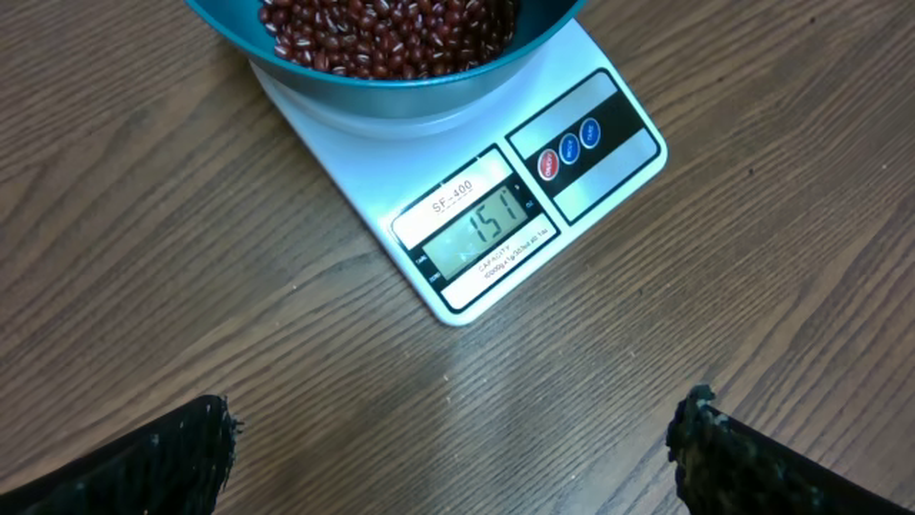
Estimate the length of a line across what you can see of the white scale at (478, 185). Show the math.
Physical size ≈ 15.1 cm
Edges: (352, 203), (582, 28)
Size in pixels = √((582 − 352)² + (203 − 28)²) = 289 px
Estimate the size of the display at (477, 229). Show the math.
Physical size ≈ 5.2 cm
Edges: (433, 264), (516, 200)
Size in pixels = √((516 − 433)² + (264 − 200)²) = 105 px
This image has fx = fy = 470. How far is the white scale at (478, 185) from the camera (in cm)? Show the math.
Distance = focal length × physical size / size in pixels = 470 × 15.1 / 289 = 24.6 cm
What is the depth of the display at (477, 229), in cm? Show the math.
Distance = focal length × physical size / size in pixels = 470 × 5.2 / 105 = 23.3 cm
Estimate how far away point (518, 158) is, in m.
0.231
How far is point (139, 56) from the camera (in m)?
0.241
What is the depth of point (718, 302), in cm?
25.1
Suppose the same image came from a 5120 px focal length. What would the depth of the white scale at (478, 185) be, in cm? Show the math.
Distance = focal length × physical size / size in pixels = 5120 × 15.1 / 289 = 267.5 cm
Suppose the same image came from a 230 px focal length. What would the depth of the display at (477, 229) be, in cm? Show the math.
Distance = focal length × physical size / size in pixels = 230 × 5.2 / 105 = 11.4 cm
